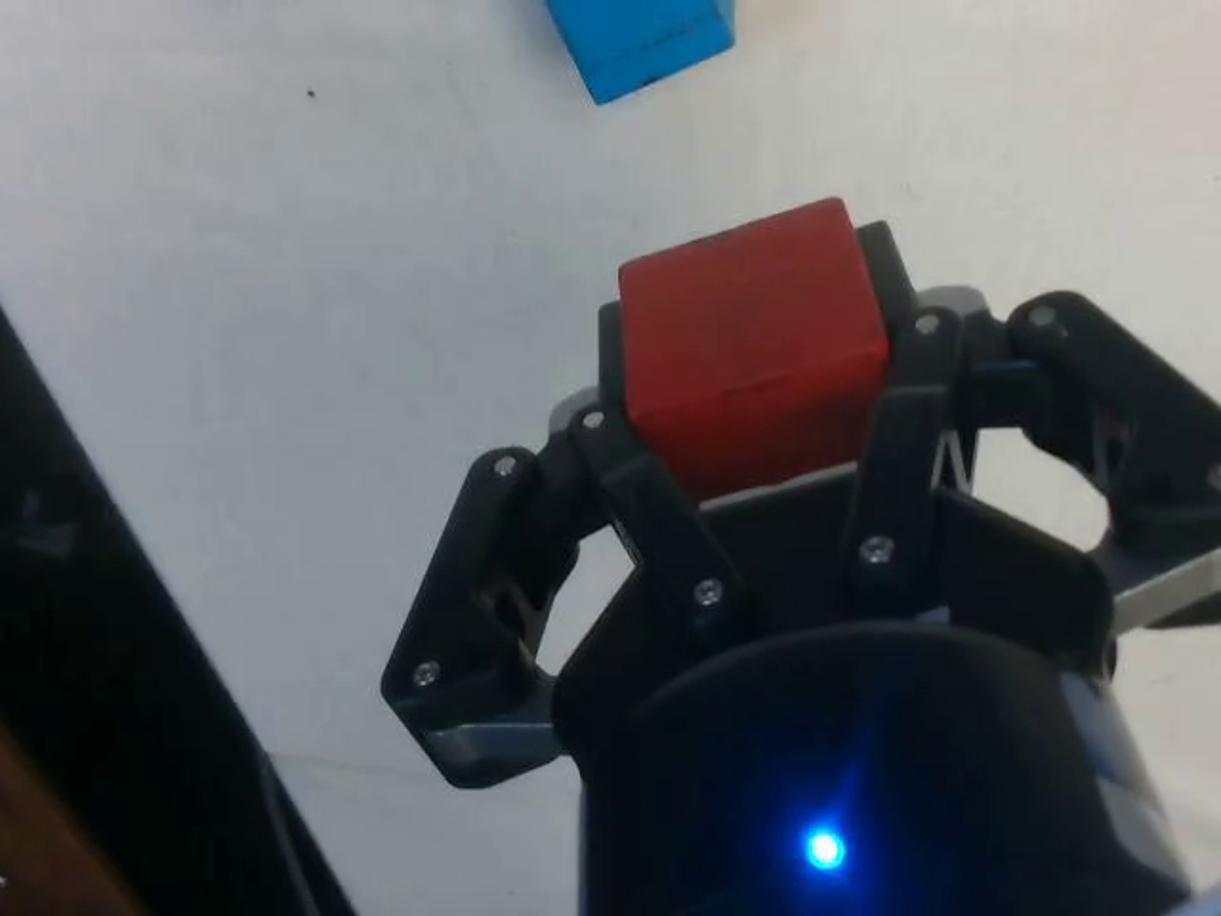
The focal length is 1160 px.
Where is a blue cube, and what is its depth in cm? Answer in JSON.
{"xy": [624, 42], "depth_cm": 37.3}
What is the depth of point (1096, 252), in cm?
46.9
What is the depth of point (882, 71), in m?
0.424
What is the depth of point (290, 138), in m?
0.455
